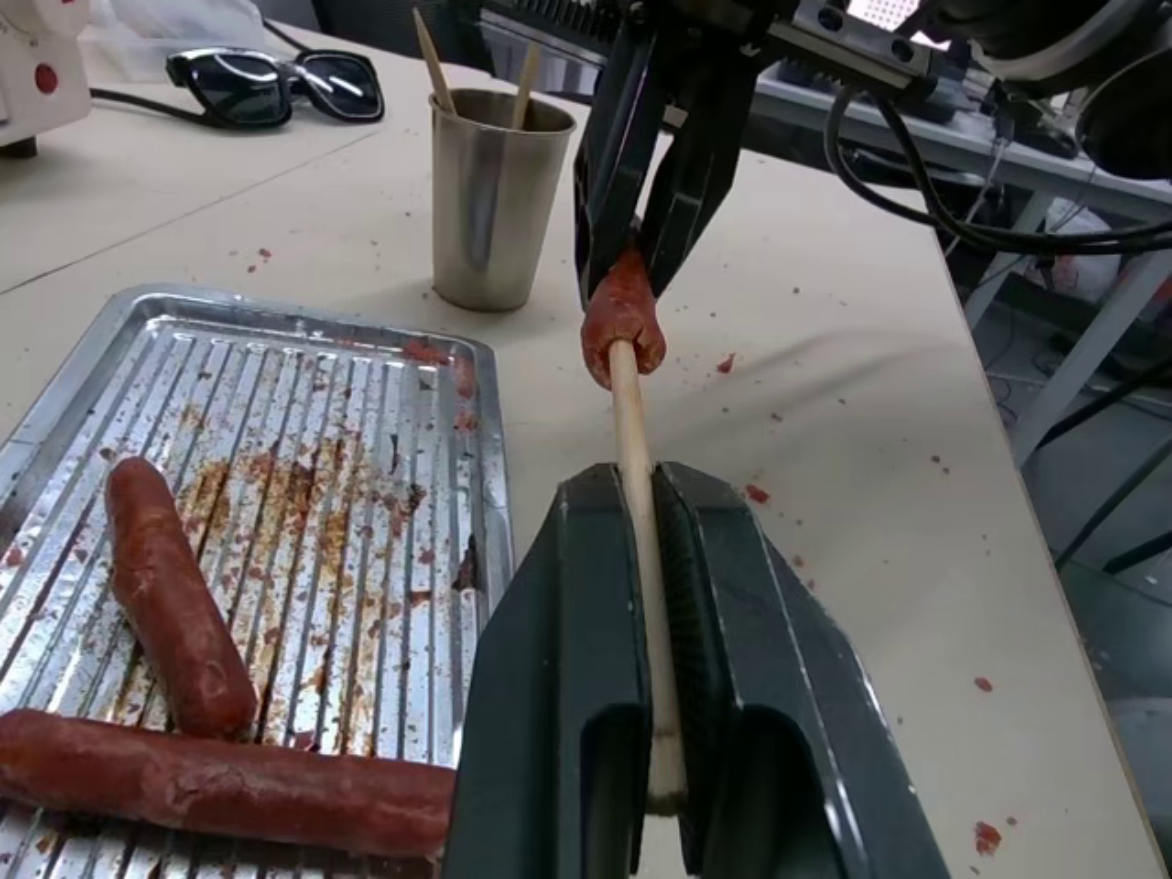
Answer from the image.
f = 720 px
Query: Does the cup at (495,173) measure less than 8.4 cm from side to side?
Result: yes
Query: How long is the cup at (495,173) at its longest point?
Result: Based on the photo, the length of the cup at (495,173) is estimated at 10.3 cm.
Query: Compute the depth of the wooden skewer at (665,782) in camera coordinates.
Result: Looking through the camera, the wooden skewer at (665,782) is about 6.6 cm away.
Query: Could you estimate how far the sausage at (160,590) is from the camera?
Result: By my estimate, the sausage at (160,590) is 17.5 cm from the camera.
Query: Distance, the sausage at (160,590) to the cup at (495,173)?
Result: Measured in 3D, the distance from the sausage at (160,590) to the cup at (495,173) is 21.4 cm.
